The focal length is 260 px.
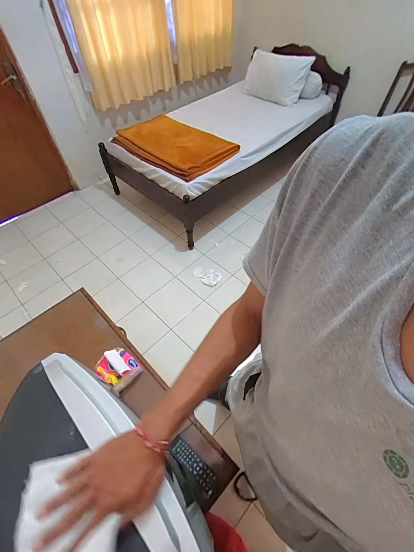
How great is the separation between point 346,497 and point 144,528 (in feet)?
0.909

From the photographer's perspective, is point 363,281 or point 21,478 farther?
point 21,478

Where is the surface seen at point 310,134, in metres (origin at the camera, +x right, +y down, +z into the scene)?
(0.899, -1.234, 2.306)

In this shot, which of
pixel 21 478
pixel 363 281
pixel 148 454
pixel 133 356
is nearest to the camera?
pixel 363 281

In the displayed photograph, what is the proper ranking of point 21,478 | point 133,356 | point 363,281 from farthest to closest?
1. point 133,356
2. point 21,478
3. point 363,281

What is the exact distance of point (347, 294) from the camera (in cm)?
22.1

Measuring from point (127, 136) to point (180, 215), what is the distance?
0.782 m

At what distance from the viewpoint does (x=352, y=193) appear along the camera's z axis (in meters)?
0.224

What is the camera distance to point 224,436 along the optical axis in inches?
49.69

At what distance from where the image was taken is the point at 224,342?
44.3 cm

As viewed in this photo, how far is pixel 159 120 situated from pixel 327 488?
2.403 metres

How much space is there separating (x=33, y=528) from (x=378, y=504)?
0.430 metres

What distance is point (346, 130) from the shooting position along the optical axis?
0.232 meters

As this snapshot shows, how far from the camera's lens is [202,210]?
6.278ft

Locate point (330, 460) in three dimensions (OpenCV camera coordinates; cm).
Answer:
(12.4, 18.4, 26.5)

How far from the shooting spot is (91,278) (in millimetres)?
1885

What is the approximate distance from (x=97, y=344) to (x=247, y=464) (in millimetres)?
616

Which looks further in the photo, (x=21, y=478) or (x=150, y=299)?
(x=150, y=299)

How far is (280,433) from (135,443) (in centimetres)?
20.6

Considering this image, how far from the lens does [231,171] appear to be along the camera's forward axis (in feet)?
6.173

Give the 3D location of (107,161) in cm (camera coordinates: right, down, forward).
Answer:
(-84.7, -98.2, 226.3)

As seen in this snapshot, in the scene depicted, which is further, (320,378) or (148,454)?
(148,454)

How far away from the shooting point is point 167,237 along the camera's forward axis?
2.116 meters
